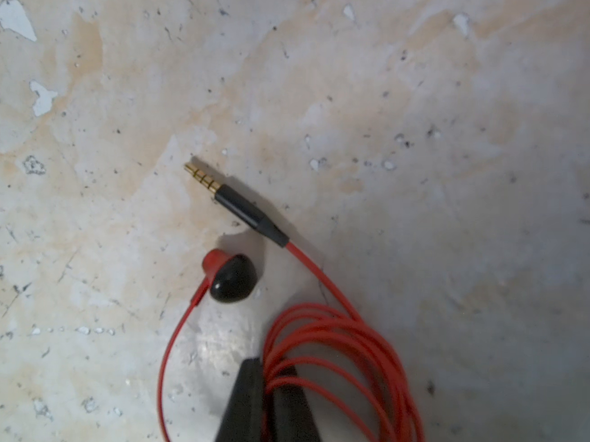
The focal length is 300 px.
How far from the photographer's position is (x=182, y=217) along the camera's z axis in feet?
0.322

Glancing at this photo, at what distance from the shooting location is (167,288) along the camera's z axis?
102 mm

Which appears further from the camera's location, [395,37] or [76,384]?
[76,384]

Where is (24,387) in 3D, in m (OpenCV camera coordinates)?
(-0.110, 0.063, 0.114)

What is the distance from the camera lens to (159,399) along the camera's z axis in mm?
103

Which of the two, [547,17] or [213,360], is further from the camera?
[213,360]

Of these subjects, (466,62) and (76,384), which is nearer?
(466,62)

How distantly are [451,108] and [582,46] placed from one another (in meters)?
0.032

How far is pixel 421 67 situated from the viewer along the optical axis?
86 mm

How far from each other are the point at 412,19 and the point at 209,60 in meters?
0.059

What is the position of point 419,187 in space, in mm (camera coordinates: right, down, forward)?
(35, -9, 90)

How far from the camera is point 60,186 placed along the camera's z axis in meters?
0.101

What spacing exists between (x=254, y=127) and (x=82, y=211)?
0.229ft

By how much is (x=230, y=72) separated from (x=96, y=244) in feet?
0.243

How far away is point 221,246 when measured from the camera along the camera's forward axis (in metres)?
0.098

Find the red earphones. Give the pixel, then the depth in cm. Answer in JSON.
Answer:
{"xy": [396, 383], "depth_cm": 9.2}

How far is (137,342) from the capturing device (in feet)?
0.348

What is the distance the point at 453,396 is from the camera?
0.318 feet

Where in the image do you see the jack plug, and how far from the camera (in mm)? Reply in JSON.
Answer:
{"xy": [235, 201], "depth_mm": 92}
